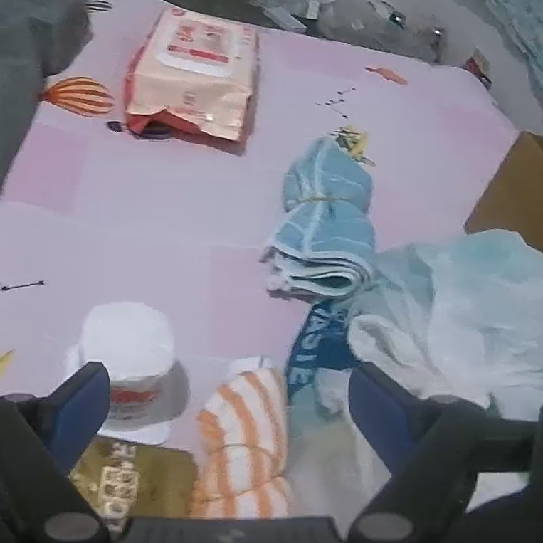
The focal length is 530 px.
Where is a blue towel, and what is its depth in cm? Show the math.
Position in the image: (324, 218)
Opposite edges: (283, 209), (374, 233)
Size in the image = sqrt((374 - 283)^2 + (233 - 209)^2) = 94 px
Physical size ≈ 7.0 cm
Distance from the camera = focal length * physical size / size in the image = 530 * 7.0 / 94 = 39.5 cm
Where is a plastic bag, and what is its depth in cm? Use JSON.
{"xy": [467, 311], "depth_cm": 25.4}
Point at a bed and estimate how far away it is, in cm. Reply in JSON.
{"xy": [152, 205], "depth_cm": 39.2}
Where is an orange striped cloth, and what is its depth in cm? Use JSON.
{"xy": [245, 438], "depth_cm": 24.8}
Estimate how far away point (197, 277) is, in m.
0.356
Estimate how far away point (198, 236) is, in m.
0.382
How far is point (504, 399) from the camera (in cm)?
22.8
